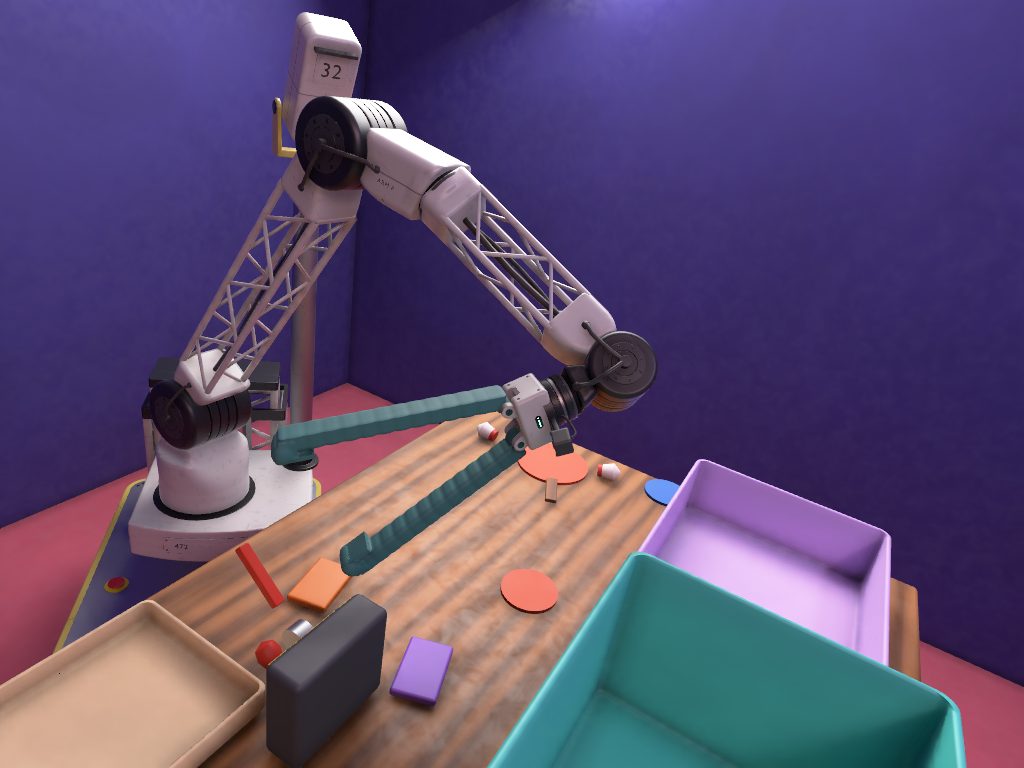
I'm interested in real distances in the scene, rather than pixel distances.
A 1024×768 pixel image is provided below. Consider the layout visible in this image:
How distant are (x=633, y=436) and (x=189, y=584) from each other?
1791mm

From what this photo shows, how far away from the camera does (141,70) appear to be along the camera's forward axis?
1822 mm

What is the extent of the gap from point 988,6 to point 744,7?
1.940 feet

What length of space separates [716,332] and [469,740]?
5.566ft

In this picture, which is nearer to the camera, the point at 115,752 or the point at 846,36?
the point at 115,752

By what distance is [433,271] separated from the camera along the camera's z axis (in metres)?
2.672

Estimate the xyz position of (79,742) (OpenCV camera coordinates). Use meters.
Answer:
(-0.455, 0.377, 0.674)

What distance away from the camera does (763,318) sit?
2.075 m

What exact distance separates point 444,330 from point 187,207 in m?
1.064

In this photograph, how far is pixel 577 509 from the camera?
121.4 cm

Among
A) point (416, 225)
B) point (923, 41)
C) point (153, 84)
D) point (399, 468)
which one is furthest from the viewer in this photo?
point (416, 225)

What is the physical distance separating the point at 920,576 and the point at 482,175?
2042 millimetres

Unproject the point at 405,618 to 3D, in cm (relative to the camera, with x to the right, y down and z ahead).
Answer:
(-15.1, 33.3, 90.9)

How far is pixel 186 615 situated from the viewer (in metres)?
0.853

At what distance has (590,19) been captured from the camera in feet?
6.772

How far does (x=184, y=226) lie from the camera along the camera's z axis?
210.1cm

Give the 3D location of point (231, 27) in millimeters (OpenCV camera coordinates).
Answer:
(-879, -1117, 2007)

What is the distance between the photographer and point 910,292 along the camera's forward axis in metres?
1.852

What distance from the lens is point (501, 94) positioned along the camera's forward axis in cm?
229.1

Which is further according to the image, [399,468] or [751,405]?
[751,405]

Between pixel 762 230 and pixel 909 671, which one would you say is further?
pixel 762 230

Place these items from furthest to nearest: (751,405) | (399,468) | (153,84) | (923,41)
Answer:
1. (751,405)
2. (153,84)
3. (923,41)
4. (399,468)

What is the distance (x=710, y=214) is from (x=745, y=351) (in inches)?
18.29
